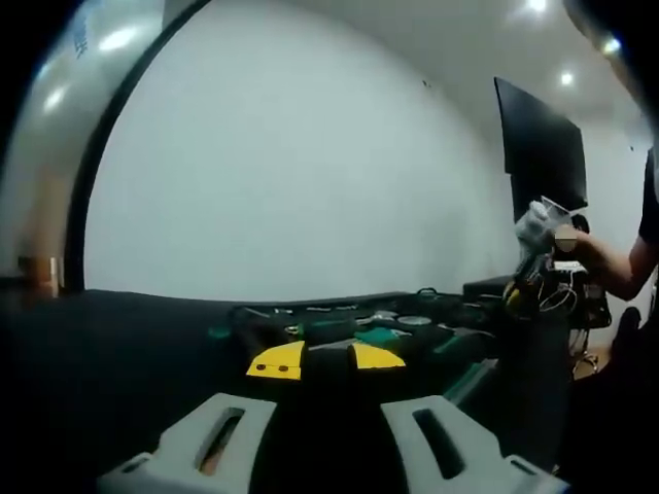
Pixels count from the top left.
Estimate depth: the point at x=400, y=212.
960 millimetres
Estimate depth: the point at x=258, y=242.
634 millimetres
Estimate depth: the point at x=506, y=263.
1856 millimetres
